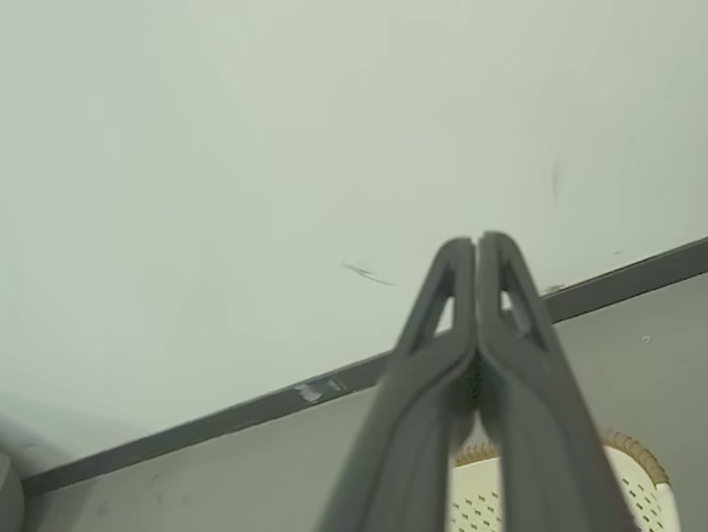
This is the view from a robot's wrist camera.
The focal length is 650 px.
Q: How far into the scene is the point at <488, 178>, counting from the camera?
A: 64.8 cm
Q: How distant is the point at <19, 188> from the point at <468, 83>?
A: 53.2 cm
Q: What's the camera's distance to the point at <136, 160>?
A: 73.1 cm
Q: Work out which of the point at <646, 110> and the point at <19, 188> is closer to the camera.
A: The point at <646, 110>
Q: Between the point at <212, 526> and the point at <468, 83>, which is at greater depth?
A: The point at <212, 526>
